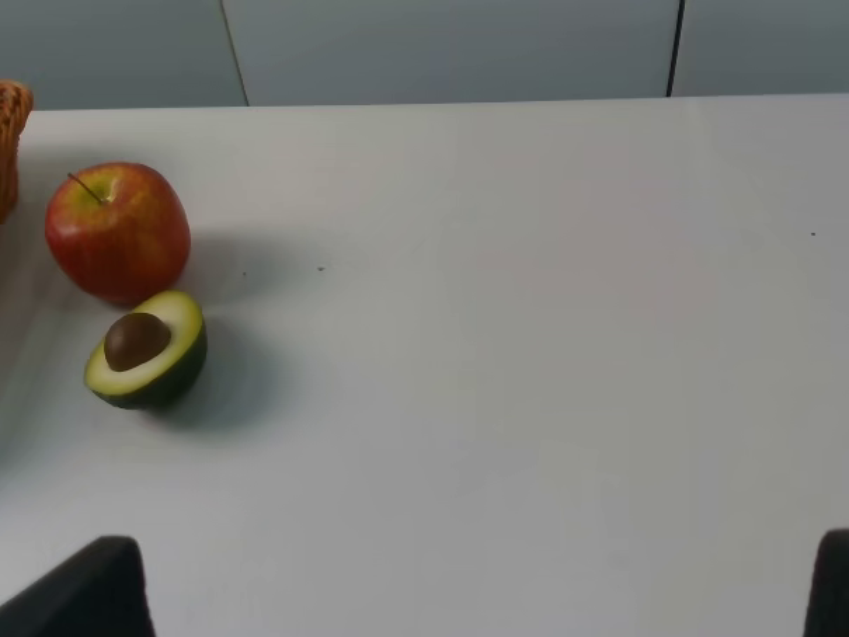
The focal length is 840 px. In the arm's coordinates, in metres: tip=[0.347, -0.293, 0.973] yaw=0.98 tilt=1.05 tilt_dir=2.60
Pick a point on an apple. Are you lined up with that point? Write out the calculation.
Apple: at (118, 232)
Where the gripper would land if lowered vertically: below the image
Offset right in the image: about -0.212 m
Offset up in the image: about 0.301 m
Image right, in the arm's axes = (cos(yaw), sin(yaw)) = (cos(0.98), sin(0.98)) = (0.557, 0.830)
Image up, in the arm's axes = (-sin(yaw), cos(yaw)) = (-0.830, 0.557)
Move = offset right * image right + offset up * image up = -0.212 * (0.557, 0.830) + 0.301 * (-0.830, 0.557) = (-0.368, -0.008) m
Target = tip + move = (0.347, -0.293) + (-0.368, -0.008) = (-0.021, -0.301) m
Length of the move = sqrt((-0.368)^2 + (-0.008)^2) = 0.368 m
Lined up (within 0.02 m)? 0.368 >= 0.02, so no
